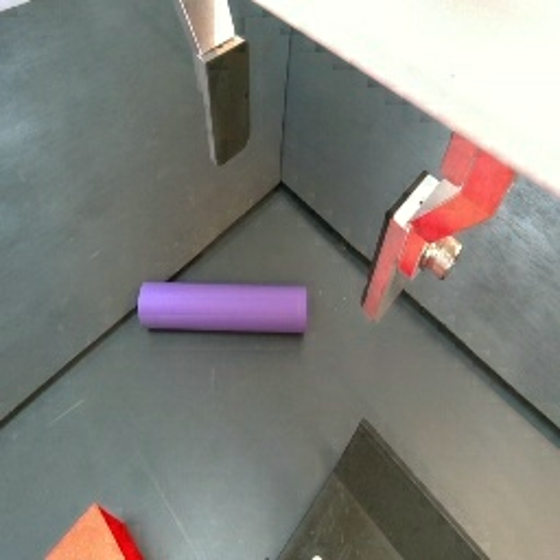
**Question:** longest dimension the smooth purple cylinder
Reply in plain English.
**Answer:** Maybe 14.9 cm.

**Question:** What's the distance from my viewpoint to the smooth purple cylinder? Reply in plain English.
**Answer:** 30.4 cm.

